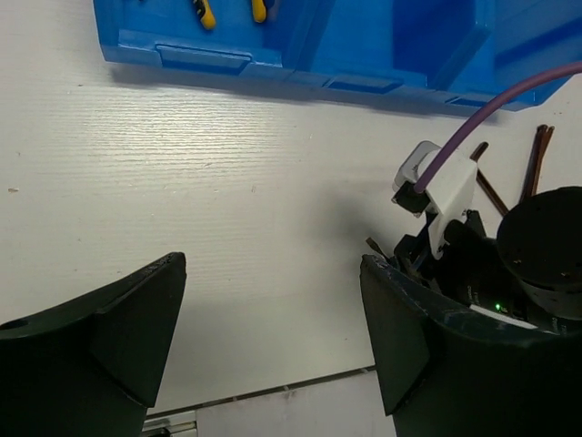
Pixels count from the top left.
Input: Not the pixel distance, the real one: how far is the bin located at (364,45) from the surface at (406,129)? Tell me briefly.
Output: Approximately 10.3 cm.
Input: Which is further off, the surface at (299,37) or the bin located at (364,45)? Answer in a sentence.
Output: The bin located at (364,45) is farther.
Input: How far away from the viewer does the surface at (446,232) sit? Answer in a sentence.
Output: It's 26.2 cm away.
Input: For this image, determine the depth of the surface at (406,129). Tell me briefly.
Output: Roughly 40.9 cm from the viewpoint.
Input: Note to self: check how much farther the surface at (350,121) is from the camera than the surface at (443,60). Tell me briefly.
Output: Around 5.6 cm deeper.
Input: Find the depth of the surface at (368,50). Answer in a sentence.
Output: It's roughly 38.7 cm from the lens.
